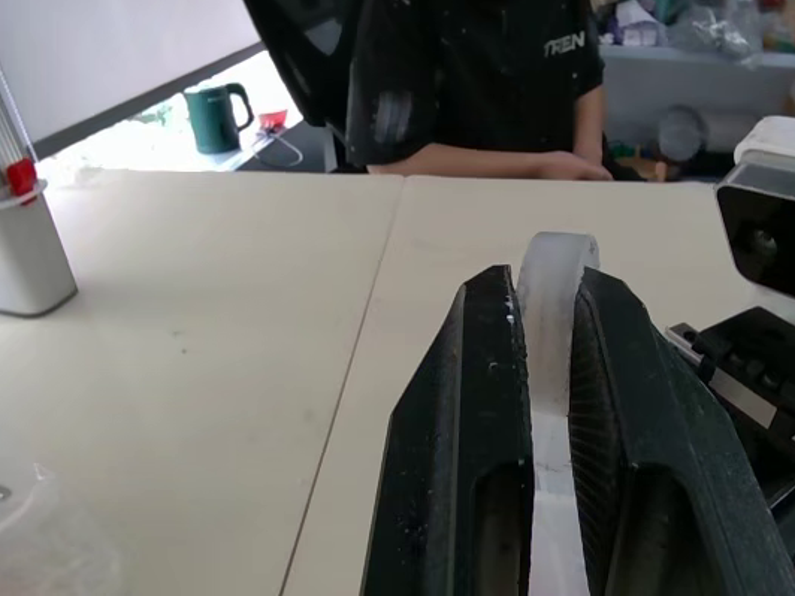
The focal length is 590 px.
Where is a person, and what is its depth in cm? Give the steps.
Position in the image: (484, 45)
Endpoints: (357, 29), (594, 29)
Apparent size = 594 - 357 = 237 px
Actual size ≈ 37.0 cm
Distance = focal length * actual size / apparent size = 590 * 37.0 / 237 = 92.1 cm
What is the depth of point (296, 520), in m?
0.302
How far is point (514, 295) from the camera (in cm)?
8.8
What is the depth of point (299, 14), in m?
1.034
